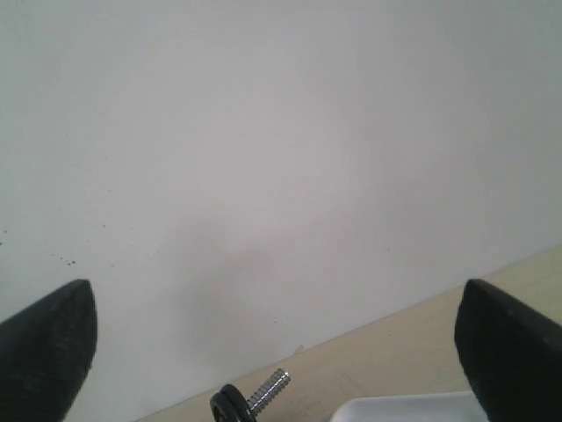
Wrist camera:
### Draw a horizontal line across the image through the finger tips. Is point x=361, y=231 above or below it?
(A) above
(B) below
A

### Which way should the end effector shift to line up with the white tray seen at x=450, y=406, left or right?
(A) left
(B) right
B

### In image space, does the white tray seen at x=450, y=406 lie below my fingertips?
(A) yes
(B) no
A

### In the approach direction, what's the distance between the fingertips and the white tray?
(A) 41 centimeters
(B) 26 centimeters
B

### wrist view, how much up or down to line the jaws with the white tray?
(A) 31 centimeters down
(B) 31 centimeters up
A

